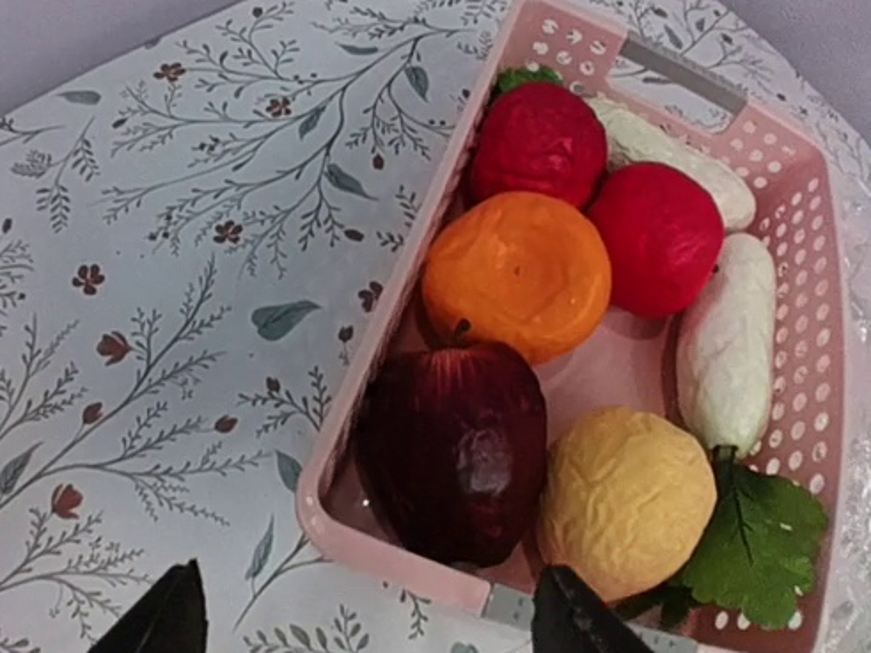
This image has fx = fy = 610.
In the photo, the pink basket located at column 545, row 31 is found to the right of the gripper.
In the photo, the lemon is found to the right of the gripper.
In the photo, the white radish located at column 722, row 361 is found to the right of the gripper.
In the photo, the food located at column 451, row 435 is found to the right of the gripper.
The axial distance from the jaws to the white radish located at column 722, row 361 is 14.6 cm.
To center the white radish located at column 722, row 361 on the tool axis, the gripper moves 16.2 cm right and 4.8 cm down.
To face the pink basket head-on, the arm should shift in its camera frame up.
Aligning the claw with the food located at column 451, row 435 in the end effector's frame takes 2.7 cm right and 4.2 cm down.
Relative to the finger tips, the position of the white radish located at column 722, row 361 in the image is higher.
